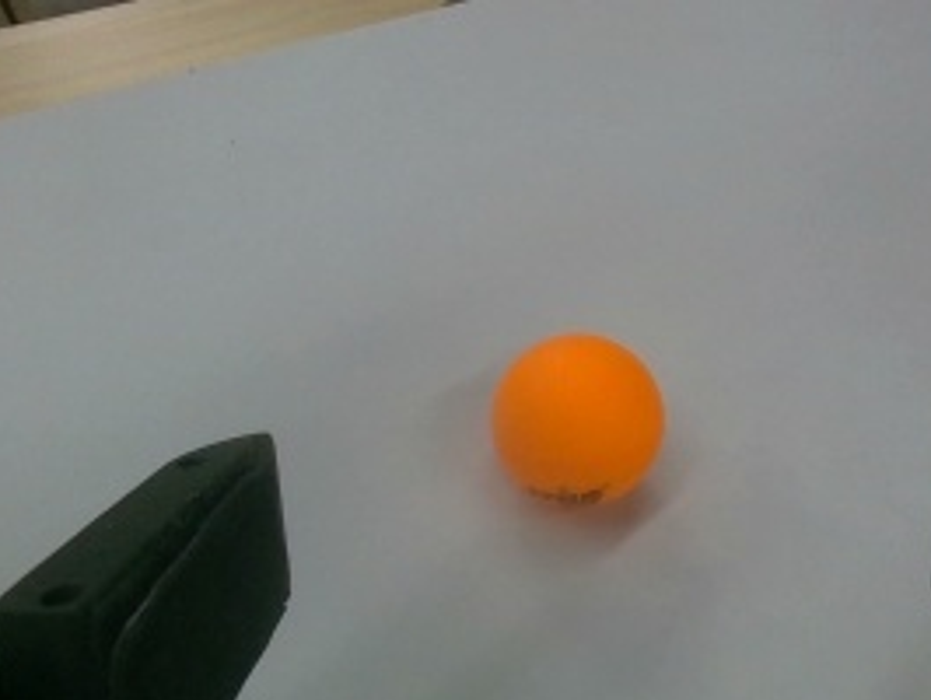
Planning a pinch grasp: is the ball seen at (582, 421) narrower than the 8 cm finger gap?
yes
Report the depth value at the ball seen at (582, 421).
approx. 16.2 cm
